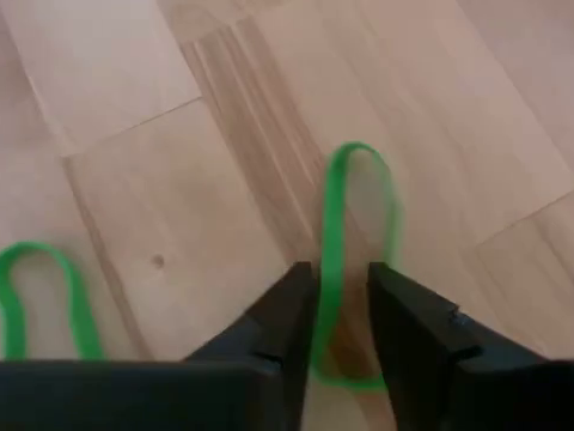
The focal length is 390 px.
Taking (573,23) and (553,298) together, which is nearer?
(553,298)

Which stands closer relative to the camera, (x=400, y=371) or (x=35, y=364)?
(x=35, y=364)

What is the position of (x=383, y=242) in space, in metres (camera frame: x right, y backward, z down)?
(0.028, -0.111, 0.008)

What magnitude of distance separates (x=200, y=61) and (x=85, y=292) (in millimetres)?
77

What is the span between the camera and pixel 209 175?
0.380ft

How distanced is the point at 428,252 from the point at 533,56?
7.7cm

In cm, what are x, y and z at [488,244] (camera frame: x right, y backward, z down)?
(5.9, -11.0, 0.9)

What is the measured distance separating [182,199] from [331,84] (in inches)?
2.30

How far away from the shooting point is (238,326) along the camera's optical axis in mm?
69

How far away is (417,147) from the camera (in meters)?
0.117

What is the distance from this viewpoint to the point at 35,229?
11.3 centimetres

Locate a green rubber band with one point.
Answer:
(336, 228)

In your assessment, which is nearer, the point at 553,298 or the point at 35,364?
the point at 35,364

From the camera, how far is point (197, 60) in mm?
125

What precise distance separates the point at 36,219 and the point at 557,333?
5.94 inches

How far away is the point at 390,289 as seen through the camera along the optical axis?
88mm

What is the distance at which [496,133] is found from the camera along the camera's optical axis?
0.118 meters

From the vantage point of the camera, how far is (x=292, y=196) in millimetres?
114
